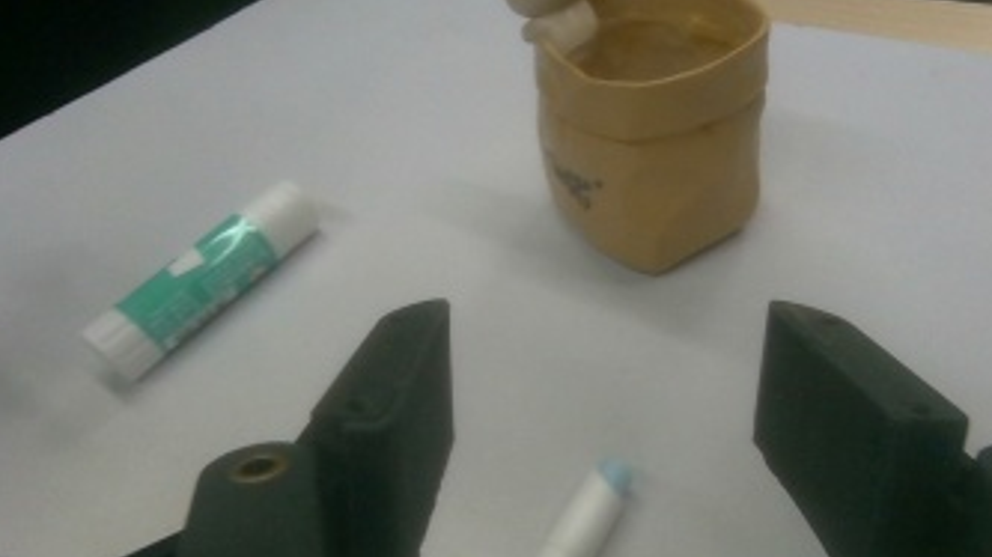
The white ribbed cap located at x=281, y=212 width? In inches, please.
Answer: 1
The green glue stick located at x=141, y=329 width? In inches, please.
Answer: 1
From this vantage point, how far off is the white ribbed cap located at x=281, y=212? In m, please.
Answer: 0.27
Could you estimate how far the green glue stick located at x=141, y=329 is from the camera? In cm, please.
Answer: 23
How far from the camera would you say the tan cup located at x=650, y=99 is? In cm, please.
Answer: 18
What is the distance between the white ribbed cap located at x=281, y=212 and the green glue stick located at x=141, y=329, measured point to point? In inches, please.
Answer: 3
